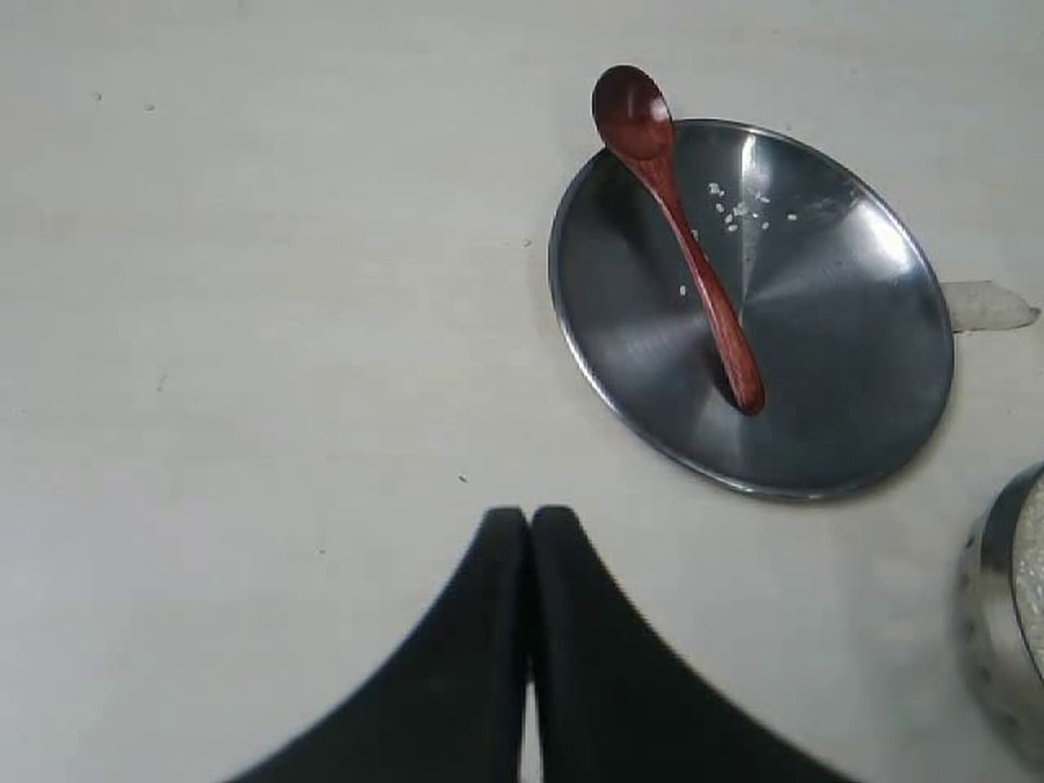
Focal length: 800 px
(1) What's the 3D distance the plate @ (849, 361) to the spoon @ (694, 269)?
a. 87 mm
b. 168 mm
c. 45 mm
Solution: a.
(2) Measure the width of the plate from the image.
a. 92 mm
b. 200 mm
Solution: b.
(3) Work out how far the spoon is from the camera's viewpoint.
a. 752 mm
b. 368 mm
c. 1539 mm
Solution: b.
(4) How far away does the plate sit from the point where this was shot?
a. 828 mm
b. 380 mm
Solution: b.
